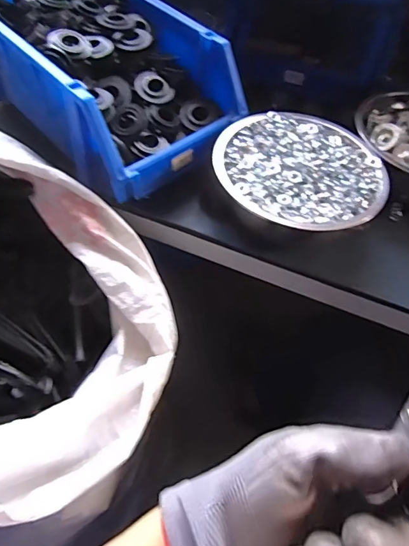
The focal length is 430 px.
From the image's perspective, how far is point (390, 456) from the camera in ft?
0.716

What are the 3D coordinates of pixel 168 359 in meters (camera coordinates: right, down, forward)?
(-0.031, 0.071, 0.381)

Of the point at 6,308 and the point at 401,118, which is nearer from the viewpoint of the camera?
the point at 6,308

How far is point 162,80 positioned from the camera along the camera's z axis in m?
0.505

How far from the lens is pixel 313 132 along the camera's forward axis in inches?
19.91

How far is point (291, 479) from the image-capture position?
0.755 feet

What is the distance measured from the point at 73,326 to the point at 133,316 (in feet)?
0.413

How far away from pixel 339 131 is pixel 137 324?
331 millimetres

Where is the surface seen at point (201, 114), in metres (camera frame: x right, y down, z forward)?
(-0.003, -0.197, 0.514)

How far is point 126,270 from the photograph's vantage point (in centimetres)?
43.3

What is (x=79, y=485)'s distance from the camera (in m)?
0.335

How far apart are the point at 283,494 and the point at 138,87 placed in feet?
1.446

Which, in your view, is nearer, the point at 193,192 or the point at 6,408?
the point at 6,408

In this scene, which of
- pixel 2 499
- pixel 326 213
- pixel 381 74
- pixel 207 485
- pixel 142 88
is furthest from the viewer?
pixel 381 74

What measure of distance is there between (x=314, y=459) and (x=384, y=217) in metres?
0.387

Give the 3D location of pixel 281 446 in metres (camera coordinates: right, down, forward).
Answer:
(0.039, 0.087, 0.239)

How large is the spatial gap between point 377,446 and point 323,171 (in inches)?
12.71

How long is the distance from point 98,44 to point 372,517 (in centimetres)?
51.0

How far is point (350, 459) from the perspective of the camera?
0.730ft

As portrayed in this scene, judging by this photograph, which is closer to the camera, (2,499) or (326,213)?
(2,499)

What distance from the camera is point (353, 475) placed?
0.724ft

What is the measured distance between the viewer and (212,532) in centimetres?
24.2

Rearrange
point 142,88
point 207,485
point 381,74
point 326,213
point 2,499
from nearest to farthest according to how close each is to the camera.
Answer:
point 207,485 < point 2,499 < point 326,213 < point 142,88 < point 381,74
